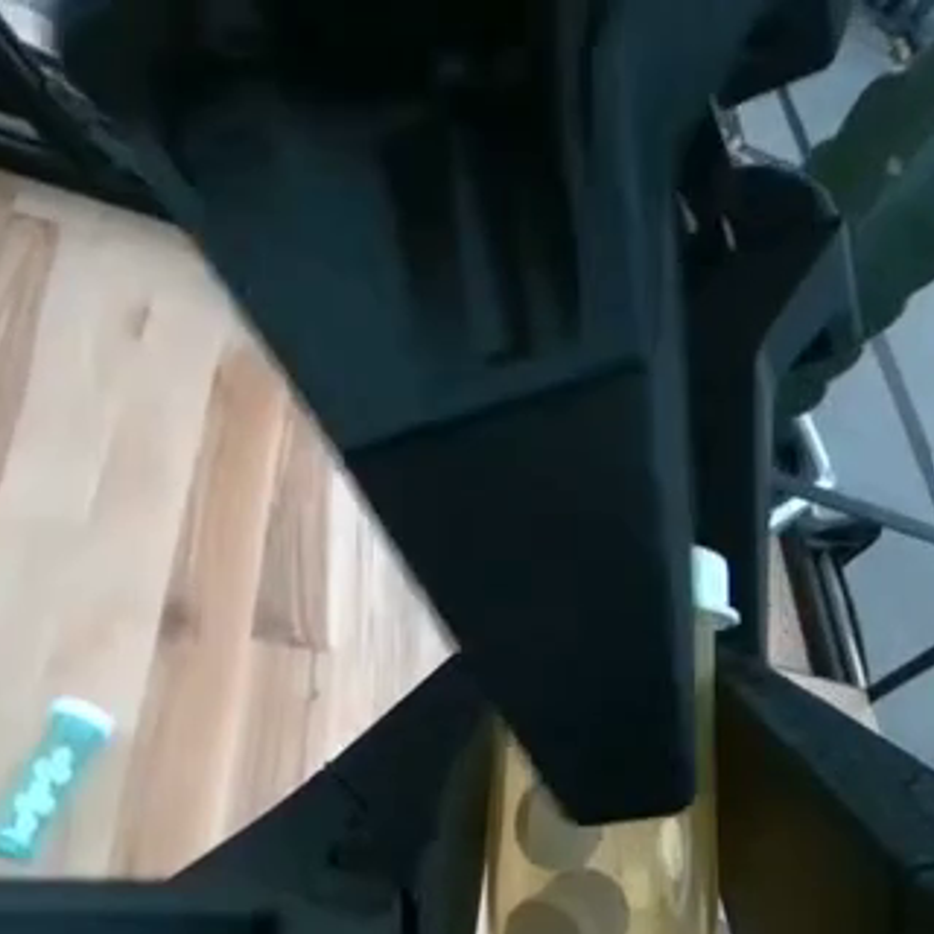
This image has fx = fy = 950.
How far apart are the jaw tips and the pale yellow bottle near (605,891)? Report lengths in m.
about 0.027m
